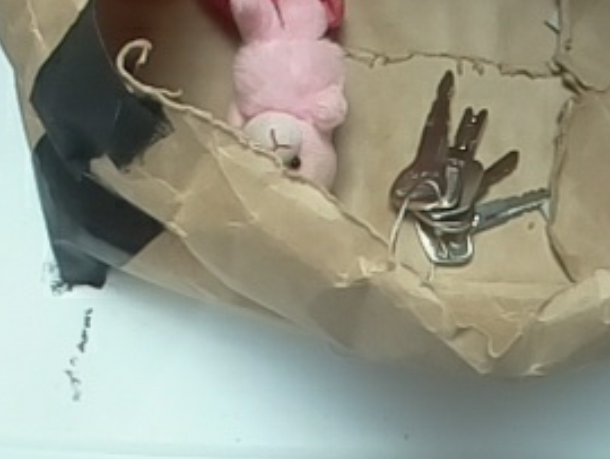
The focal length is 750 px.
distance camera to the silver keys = 28.9 centimeters
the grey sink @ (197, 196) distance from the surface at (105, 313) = Can't see any grey sink
